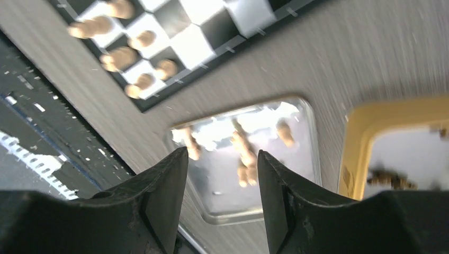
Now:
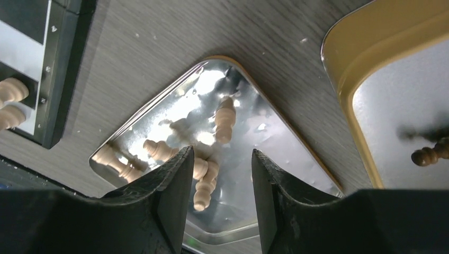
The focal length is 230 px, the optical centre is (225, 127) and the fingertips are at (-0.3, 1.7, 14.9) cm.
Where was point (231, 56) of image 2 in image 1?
[306, 100]
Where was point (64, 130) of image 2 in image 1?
[158, 103]
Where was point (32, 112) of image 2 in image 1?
[161, 85]
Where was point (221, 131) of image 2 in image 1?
[282, 137]
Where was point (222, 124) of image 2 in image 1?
[283, 134]
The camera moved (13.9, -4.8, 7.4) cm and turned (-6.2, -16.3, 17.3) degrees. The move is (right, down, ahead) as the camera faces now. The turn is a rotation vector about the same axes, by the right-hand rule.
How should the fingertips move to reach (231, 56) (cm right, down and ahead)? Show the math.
Same point in image 1: (306, 100)
Lens distortion: small
With the camera's turn undone = (306, 100) rotated by (6.2, 16.3, -17.3) degrees = (374, 30)
Parallax in x = 374 - 231 = 143 px
Pixels from centre = 374 - 225 = 149 px
Depth = (focal length * move right - pixels from centre * move ahead) / parallax = (230 * 13.9 - 149 * 7.4) / 143 = (3197 - 1102.6) / 143 = 2094.4 / 143 = 14.6 cm
Right of the camera = (x - centre x) * depth / focal length = (231 - 225) * 14.6 / 230 = 0.4 cm
Down from the camera = (y - centre y) * depth / focal length = (56 - 127) * 14.6 / 230 = -4.5 cm
From the fingertips = (right, down, depth) - fingertips = (0.4, -4.5, 14.6) - (-0.3, 1.7, 14.9) = (0.7, -6.2, -0.3) cm
Would the fingertips close on that exact spot? no
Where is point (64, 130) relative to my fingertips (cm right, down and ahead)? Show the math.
Same point in image 1: (158, 103)
Lens distortion: small
With the camera's turn undone = (158, 103) rotated by (6.2, 16.3, -17.3) degrees = (216, 90)
Parallax in x = 216 - 64 = 152 px
Pixels from centre = 216 - 225 = -9 px
Depth = (focal length * move right - pixels from centre * move ahead) / parallax = (230 * 13.9 - (-9) * 7.4) / 152 = (3197 - (-66.6)) / 152 = 3263.6 / 152 = 21.5 cm
Right of the camera: about -15.2 cm
Down from the camera: about 0.3 cm
From the fingertips = (right, down, depth) - fingertips = (-15.2, 0.3, 21.5) - (-0.3, 1.7, 14.9) = (-14.9, -1.4, 6.6) cm
Would the fingertips close on that exact spot? no
